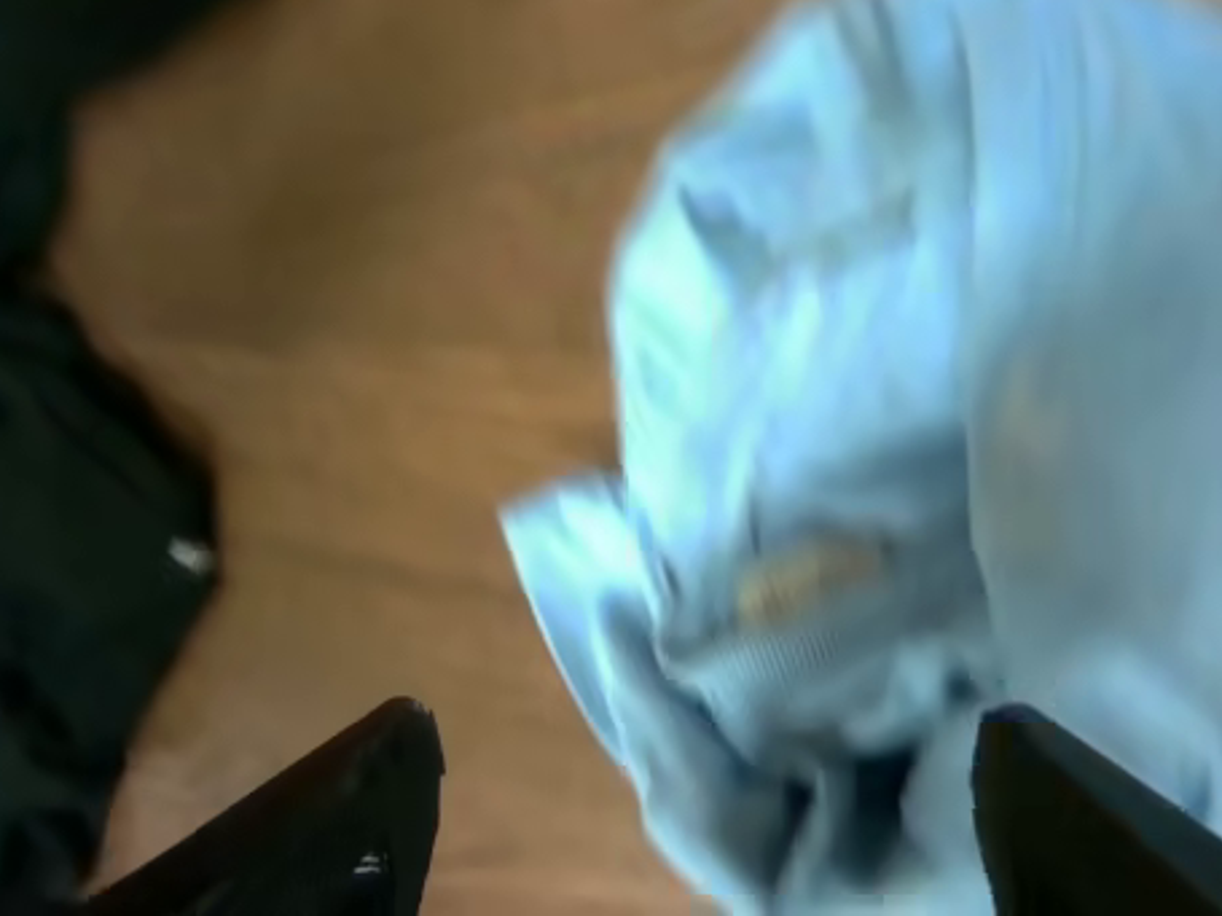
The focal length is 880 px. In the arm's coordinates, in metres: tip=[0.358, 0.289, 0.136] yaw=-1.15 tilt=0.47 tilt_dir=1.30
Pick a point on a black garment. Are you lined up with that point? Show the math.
Black garment: pixel (33, 541)
Where the gripper would land: (886, 522)
Error right in the picture: about -0.336 m
Error up in the picture: about -0.045 m
Picture right, in the arm's axes = (cos(yaw), sin(yaw)) = (cos(-1.15), sin(-1.15)) = (0.408, -0.913)
Picture up, in the arm's axes = (-sin(yaw), cos(yaw)) = (0.913, 0.408)
Move = error right * picture right + error up * picture up = -0.336 * (0.408, -0.913) + (-0.045) * (0.913, 0.408) = (-0.178, 0.288) m
Goal = tip + move = (0.358, 0.289) + (-0.178, 0.288) = (0.180, 0.577) m
Length of the move = sqrt((-0.178)^2 + 0.288^2) = 0.339 m
Lined up (within 0.02 m)? 0.339 >= 0.02, so no
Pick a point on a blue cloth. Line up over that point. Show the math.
Blue cloth: pixel (1029, 208)
Where the gripper would land: (886, 522)
Error right in the picture: about 0.027 m
Error up in the picture: about 0.068 m
Picture right, in the arm's axes = (cos(yaw), sin(yaw)) = (cos(-1.15), sin(-1.15)) = (0.408, -0.913)
Picture up, in the arm's axes = (-sin(yaw), cos(yaw)) = (0.913, 0.408)
Move = error right * picture right + error up * picture up = 0.027 * (0.408, -0.913) + 0.068 * (0.913, 0.408) = (0.073, 0.003) m
Goal = tip + move = (0.358, 0.289) + (0.073, 0.003) = (0.431, 0.292) m
Length of the move = sqrt(0.073^2 + 0.003^2) = 0.073 m
Lined up to begin with (within 0.02 m)? 0.073 >= 0.02, so no
